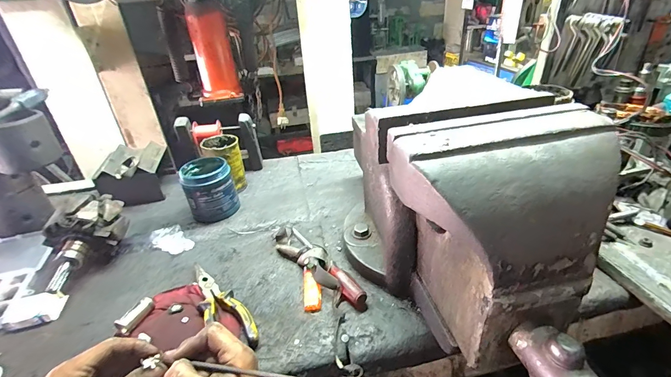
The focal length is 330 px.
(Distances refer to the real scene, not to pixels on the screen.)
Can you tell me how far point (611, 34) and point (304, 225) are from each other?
2.461ft

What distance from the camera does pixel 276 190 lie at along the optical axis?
0.764 meters

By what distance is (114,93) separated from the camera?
3.526ft

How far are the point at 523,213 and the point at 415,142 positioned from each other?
9.8 cm

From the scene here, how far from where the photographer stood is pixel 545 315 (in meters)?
0.288

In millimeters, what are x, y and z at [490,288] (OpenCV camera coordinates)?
(125, 80, 264)

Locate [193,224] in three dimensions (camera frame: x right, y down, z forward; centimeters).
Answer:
(-28.1, 7.1, 67.7)

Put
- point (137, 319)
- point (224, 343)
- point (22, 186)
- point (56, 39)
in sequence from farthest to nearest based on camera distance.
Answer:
point (56, 39) → point (22, 186) → point (137, 319) → point (224, 343)

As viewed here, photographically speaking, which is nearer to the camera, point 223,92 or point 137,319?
point 137,319

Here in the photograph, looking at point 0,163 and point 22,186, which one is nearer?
point 0,163

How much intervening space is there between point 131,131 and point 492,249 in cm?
131.0

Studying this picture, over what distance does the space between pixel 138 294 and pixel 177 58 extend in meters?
0.774

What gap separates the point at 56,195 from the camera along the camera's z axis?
0.784m

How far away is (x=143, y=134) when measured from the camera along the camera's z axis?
1.274 metres

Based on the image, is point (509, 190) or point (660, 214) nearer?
point (509, 190)

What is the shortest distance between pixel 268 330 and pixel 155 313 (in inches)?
6.81

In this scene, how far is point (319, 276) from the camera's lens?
19.40 inches

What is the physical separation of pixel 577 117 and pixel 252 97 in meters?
1.030

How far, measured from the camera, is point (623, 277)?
45.2cm

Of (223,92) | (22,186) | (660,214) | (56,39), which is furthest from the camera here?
(223,92)

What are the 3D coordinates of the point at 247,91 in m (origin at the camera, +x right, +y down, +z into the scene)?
(-0.291, -0.325, 1.126)

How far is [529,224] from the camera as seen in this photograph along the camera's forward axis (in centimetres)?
24.8

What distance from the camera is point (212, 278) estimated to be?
0.526 meters
